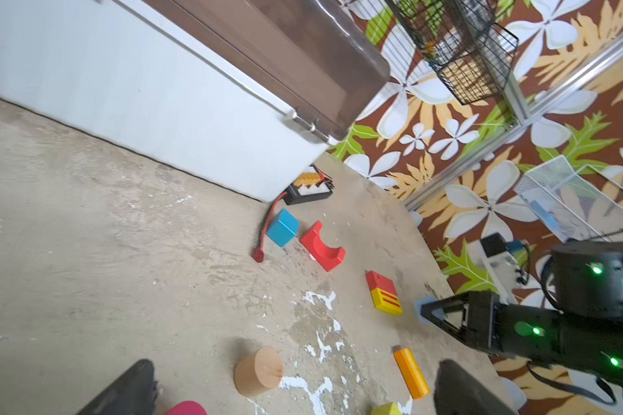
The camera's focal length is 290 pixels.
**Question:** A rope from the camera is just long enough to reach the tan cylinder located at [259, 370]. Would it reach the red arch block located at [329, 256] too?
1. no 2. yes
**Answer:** 1

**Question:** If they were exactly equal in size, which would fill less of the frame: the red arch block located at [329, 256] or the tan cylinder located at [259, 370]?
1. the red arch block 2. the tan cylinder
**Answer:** 1

